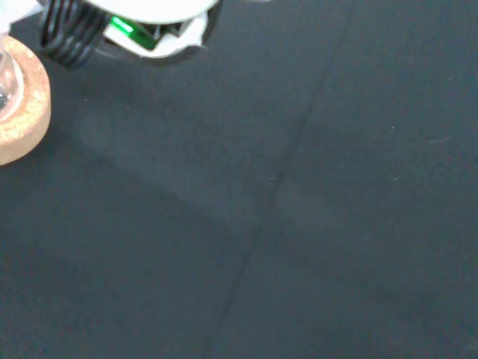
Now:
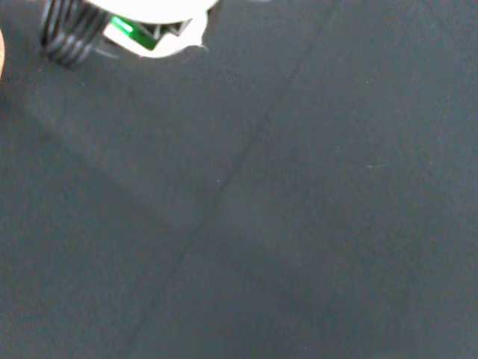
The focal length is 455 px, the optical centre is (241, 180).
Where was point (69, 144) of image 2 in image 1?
[122, 164]
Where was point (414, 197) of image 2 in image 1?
out of view
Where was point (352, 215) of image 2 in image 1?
[421, 195]
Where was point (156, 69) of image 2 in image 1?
[193, 80]
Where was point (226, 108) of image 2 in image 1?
[268, 106]
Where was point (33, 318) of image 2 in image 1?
[111, 333]
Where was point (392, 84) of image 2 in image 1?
[440, 54]
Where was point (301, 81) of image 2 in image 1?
[341, 67]
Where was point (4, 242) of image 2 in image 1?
[75, 264]
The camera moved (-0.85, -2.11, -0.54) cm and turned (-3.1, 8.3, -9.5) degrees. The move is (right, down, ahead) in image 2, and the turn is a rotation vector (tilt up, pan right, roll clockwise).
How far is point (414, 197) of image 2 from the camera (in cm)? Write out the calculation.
Same point in image 1: out of view, so can't triangulate
Depth by eye ~ 47.7 cm
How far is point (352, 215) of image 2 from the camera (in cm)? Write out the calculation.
Same point in image 1: (421, 195)
Lens distortion: small
Without the rotation = (421, 195) rotated by (3.1, -8.3, 9.5) degrees = (346, 193)
Parallax in y = 193 - 215 = -22 px
Pixels from centre = 193 - 180 = 13 px
Depth = (focal length * move down - pixels from centre * move ahead) / parallax = (455 * (-2.11) - 13 * (-0.54)) / (-22) = (-960.05 - (-7.02)) / (-22) = -953.03 / (-22) = 43.3 cm
